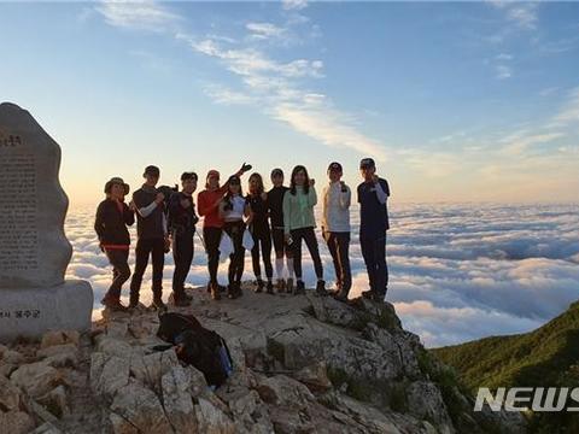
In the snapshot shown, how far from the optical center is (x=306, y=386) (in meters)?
8.61

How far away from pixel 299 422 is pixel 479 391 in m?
7.45

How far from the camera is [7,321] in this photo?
29.1ft

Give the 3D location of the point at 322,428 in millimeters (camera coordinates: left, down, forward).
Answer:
(-449, 2880, 7455)

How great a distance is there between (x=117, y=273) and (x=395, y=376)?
594 cm

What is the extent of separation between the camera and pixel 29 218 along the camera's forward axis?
366 inches

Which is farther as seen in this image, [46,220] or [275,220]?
[275,220]

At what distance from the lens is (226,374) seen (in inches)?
292

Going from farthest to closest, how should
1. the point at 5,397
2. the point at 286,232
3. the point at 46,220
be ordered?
the point at 286,232 → the point at 46,220 → the point at 5,397

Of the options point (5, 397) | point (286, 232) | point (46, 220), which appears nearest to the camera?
point (5, 397)

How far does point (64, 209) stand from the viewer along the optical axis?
9552 mm

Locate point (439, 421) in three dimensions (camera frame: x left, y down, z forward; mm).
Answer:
(-2895, 3949, 10671)

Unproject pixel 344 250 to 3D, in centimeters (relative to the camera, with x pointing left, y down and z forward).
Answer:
(-118, 72, 1184)

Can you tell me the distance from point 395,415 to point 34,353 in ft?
20.2

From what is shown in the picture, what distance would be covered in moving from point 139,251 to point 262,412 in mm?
4880

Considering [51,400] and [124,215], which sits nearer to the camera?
[51,400]

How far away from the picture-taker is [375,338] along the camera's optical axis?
11.6 metres

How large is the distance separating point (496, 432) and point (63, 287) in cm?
974

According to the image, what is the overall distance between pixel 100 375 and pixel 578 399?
16440mm

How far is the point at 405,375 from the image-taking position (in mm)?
11450

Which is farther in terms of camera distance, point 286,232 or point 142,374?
point 286,232

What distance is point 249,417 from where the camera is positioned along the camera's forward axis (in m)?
6.83

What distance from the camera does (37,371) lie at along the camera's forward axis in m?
7.05
